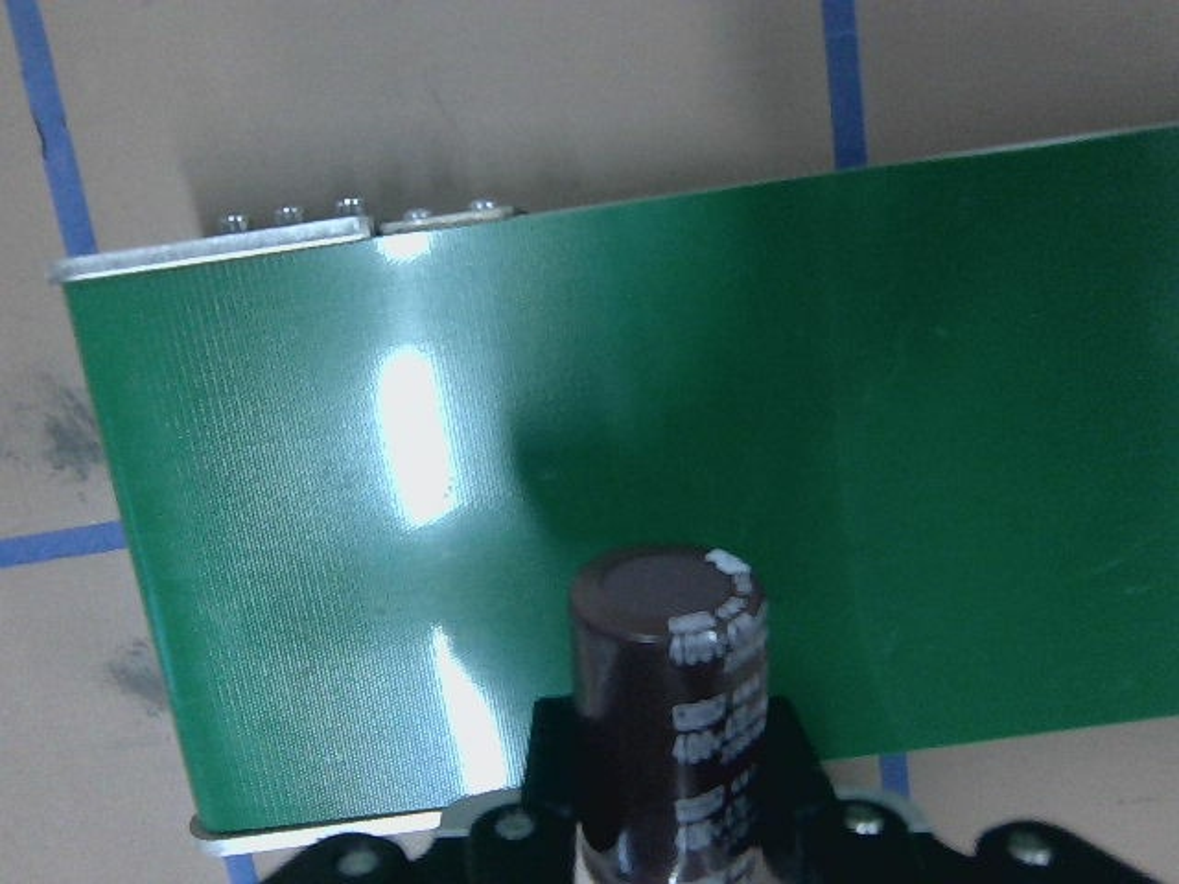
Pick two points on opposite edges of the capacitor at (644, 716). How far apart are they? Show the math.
Physical size ≈ 2.9 cm
Edges: (577, 718), (765, 713)
Size in the image = sqrt((765 - 577)^2 + (718 - 713)^2) = 188 px
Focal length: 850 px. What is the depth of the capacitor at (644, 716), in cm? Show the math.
Depth = focal length * physical size / size in the image = 850 * 2.9 / 188 = 13.1 cm
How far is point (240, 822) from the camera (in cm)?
22.9
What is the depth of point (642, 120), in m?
0.259
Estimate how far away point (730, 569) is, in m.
0.135
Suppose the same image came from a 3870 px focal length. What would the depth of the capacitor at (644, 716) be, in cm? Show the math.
Depth = focal length * physical size / size in the image = 3870 * 2.9 / 188 = 59.7 cm
